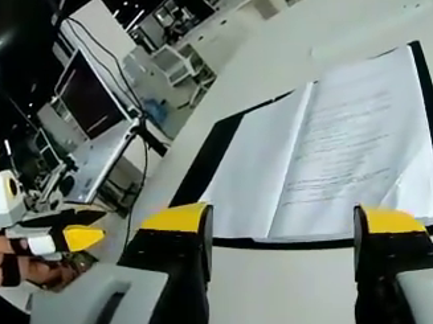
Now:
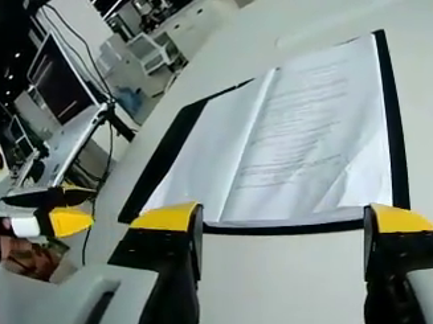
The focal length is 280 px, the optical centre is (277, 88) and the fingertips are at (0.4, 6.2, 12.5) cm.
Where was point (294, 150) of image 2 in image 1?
[342, 164]
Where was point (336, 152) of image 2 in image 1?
[386, 166]
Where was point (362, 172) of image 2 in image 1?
[412, 185]
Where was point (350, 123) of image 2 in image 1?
[397, 136]
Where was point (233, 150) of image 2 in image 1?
[277, 165]
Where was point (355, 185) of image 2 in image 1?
[406, 198]
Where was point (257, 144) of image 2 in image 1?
[303, 159]
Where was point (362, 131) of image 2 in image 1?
[409, 144]
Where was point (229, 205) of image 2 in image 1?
[277, 221]
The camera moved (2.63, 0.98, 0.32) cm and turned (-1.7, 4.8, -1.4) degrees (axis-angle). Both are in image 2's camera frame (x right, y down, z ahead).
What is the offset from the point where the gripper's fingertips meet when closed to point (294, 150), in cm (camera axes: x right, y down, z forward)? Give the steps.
Match in image 1: (342, 164)
Lens distortion: too large to triangulate
Estimated depth ~ 31.2 cm
Right of the camera ~ 1.9 cm
Down from the camera ~ 7.1 cm
Offset = (right, down, depth) - fingertips = (1.9, 7.1, 31.2) - (0.4, 6.2, 12.5) = (1.5, 0.9, 18.7) cm
Between the fingers? no
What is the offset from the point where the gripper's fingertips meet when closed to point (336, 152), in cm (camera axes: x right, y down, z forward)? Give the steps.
Match in image 1: (386, 166)
Lens distortion: too large to triangulate
Estimated depth ~ 27.2 cm
Right of the camera ~ 6.0 cm
Down from the camera ~ 6.5 cm
Offset = (right, down, depth) - fingertips = (6.0, 6.5, 27.2) - (0.4, 6.2, 12.5) = (5.6, 0.3, 14.7) cm
Between the fingers? no
